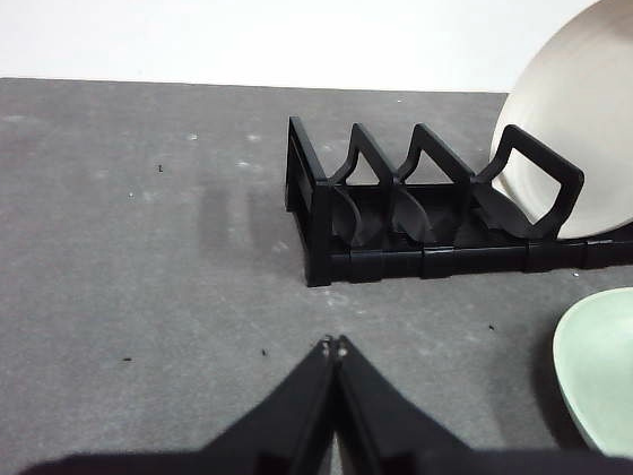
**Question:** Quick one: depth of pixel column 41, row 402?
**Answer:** 25.2 cm

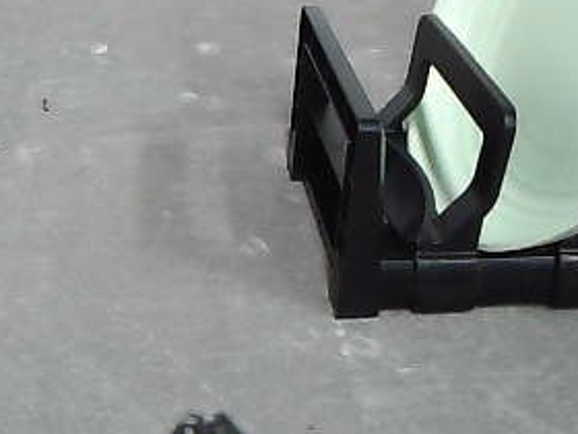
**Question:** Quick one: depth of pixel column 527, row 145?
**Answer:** 37.9 cm

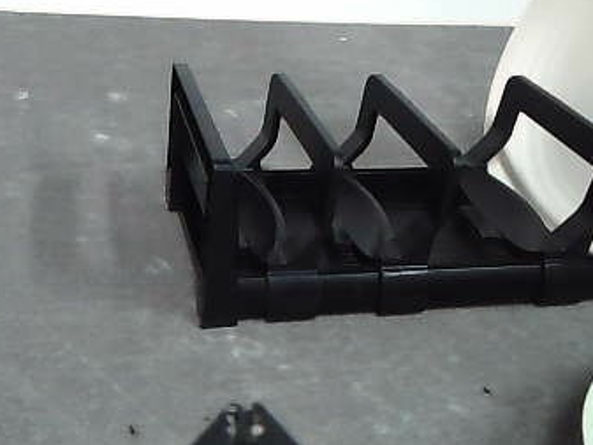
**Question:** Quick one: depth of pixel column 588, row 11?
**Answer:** 46.5 cm

